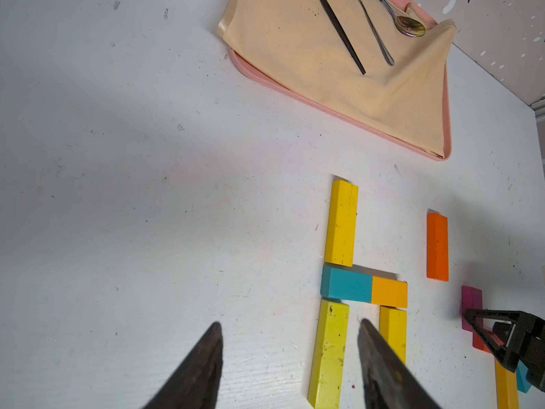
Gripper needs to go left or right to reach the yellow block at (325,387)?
right

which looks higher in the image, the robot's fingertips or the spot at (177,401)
The robot's fingertips are higher in the image.

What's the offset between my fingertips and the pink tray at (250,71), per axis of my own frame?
4.0 cm left, 9.2 cm up and 21.1 cm forward in the hand's frame.

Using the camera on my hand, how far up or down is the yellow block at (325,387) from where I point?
It's 16.0 cm down.

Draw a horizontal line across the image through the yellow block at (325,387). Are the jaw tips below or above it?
In the image, the jaw tips are above the yellow block at (325,387).

